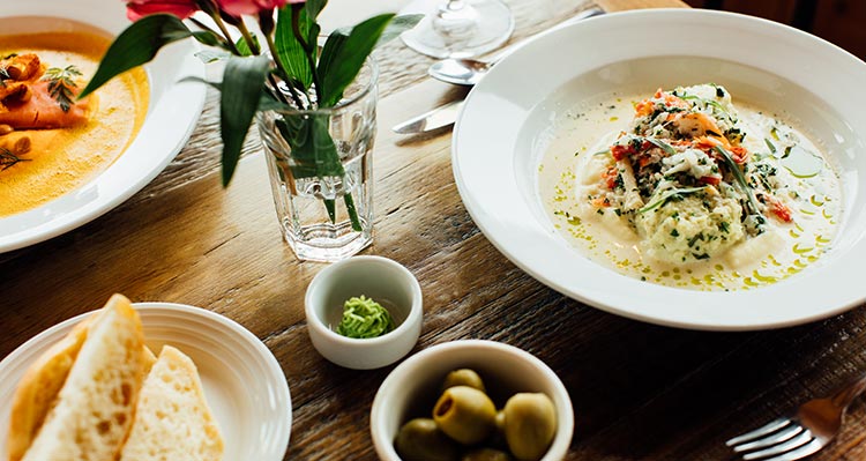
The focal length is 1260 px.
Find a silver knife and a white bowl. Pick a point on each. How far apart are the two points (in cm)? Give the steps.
Silver knife: at (456, 105), depth ≈ 83.0 cm
White bowl: at (374, 288), depth ≈ 68.5 cm
Offset in the image plane ≈ 12.3 cm
Depth offset = 83.0 - 68.5 = 14.5 cm
Distance = √(offset in the image plane² + depth offset²) = √(12.3² + 14.5²) = 19.0 cm
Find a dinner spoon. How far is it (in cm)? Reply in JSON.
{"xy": [480, 67], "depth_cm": 85.0}
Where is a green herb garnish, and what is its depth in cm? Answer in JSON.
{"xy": [739, 178], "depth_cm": 72.8}
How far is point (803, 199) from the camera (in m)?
0.744
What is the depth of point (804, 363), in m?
0.664
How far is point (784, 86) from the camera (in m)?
0.803
